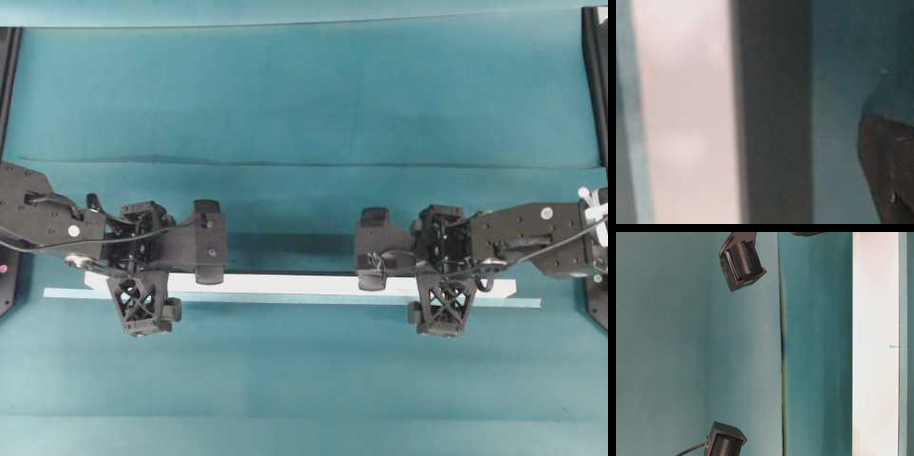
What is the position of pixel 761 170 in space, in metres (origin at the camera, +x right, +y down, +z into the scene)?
(-0.001, 0.014, 0.177)

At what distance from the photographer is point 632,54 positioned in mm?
166

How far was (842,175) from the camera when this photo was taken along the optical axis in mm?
178

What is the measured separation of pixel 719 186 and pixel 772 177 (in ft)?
0.041

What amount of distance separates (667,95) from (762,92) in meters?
0.022

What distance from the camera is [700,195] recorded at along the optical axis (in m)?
0.180

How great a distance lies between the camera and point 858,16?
0.163m

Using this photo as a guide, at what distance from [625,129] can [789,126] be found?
38 millimetres

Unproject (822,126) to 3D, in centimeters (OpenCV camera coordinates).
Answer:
(1.3, 0.3, 17.3)

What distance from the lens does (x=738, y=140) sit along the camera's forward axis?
0.572 ft

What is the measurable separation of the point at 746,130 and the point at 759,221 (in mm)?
24

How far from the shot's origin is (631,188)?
0.179 meters

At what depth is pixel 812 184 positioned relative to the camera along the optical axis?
17.9 cm

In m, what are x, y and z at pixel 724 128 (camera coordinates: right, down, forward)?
(-0.009, 0.004, 0.173)

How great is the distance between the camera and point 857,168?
0.177 metres

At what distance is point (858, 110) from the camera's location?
0.172m

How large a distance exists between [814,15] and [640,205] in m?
0.062
